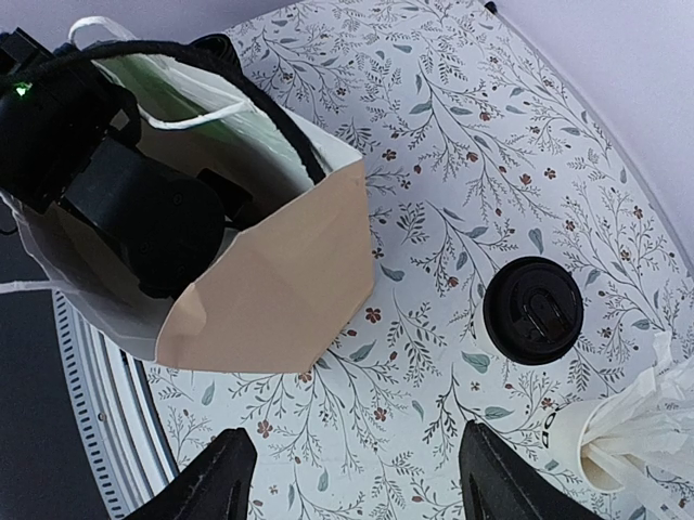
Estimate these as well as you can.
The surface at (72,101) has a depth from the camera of 0.144 metres.
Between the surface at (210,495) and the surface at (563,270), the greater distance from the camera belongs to the surface at (563,270).
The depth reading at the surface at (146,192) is 0.141 metres.
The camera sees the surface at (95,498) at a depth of 0.329 metres.
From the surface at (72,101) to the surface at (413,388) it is 0.371 metres.
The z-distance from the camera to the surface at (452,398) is 0.352 metres.
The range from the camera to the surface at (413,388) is 0.359 metres.
